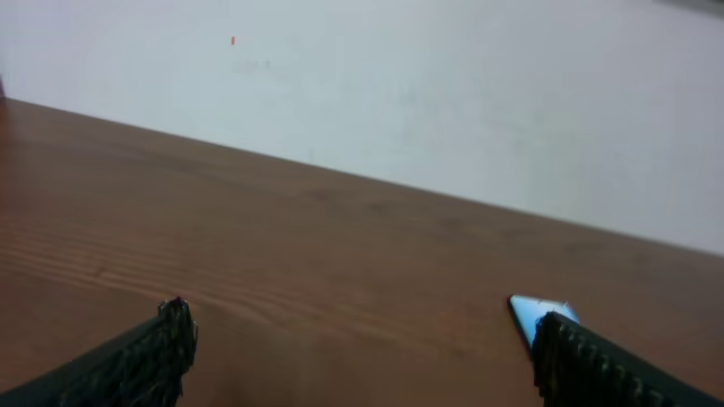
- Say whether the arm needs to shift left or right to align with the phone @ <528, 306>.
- right
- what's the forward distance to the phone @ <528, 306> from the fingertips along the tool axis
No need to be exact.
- roughly 24 cm
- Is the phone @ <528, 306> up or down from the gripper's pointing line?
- down
